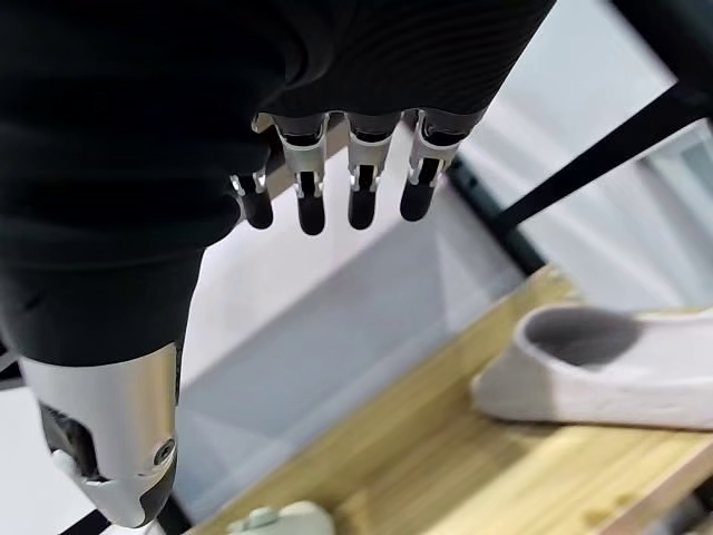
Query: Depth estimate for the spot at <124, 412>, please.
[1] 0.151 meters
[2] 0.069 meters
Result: [2]
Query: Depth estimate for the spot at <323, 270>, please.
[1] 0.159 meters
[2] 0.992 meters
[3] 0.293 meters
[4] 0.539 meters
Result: [4]
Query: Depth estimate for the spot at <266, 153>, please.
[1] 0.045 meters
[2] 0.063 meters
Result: [2]
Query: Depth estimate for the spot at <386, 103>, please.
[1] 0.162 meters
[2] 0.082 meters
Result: [2]
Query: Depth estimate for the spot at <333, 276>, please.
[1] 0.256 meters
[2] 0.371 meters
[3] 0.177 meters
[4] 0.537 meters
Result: [4]
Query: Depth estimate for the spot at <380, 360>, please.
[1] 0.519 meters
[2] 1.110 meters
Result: [1]
